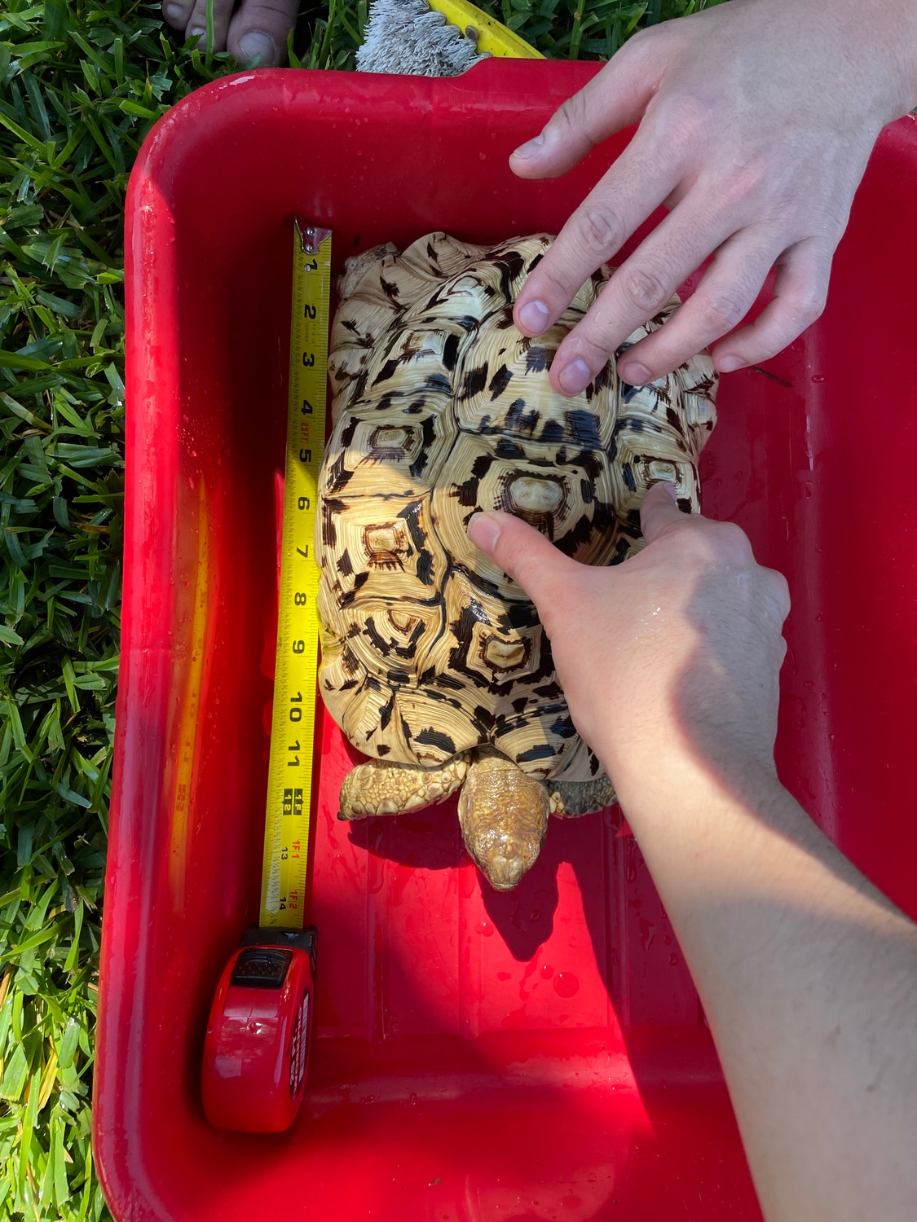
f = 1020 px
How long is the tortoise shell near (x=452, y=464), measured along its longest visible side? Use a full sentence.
The length of the tortoise shell near (x=452, y=464) is about 24cm.

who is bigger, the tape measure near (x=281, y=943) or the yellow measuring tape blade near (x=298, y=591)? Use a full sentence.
Taking the tape measure near (x=281, y=943) and the yellow measuring tape blade near (x=298, y=591) at their real sizes, the bigger is the tape measure.

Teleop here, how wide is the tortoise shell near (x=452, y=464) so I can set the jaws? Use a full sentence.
To fit around the tortoise shell near (x=452, y=464), the fingers should spread 17cm.

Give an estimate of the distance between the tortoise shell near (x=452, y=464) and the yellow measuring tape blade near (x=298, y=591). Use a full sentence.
In the real scene, the tortoise shell near (x=452, y=464) and the yellow measuring tape blade near (x=298, y=591) are separated by 14cm, point to point.

